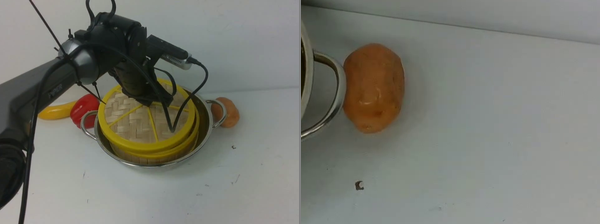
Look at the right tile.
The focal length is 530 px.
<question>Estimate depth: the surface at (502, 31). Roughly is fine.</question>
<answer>59 cm</answer>
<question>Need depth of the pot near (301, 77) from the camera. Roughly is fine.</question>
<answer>48 cm</answer>
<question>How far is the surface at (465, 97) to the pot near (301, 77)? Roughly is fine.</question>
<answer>17 cm</answer>
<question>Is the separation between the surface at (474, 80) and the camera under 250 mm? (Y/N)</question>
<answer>N</answer>
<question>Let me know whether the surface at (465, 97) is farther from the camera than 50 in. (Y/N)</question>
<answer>N</answer>
